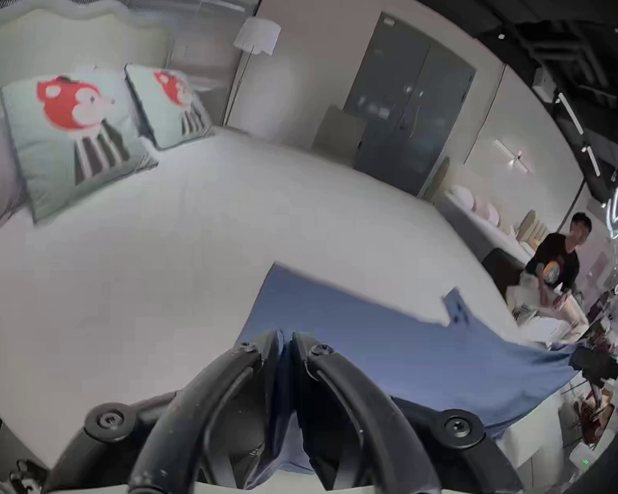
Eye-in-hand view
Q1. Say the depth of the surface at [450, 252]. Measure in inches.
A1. Roughly 33.5 in.

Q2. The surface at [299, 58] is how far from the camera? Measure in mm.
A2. I'd estimate 2012 mm.

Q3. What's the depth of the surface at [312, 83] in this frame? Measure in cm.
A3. That's 219.7 cm.

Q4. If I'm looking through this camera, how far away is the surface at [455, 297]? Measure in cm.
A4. Around 58.1 cm.

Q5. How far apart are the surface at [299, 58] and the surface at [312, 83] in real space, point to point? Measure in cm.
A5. Somewhere around 35.3 cm.

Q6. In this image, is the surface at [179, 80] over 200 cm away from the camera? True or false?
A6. false

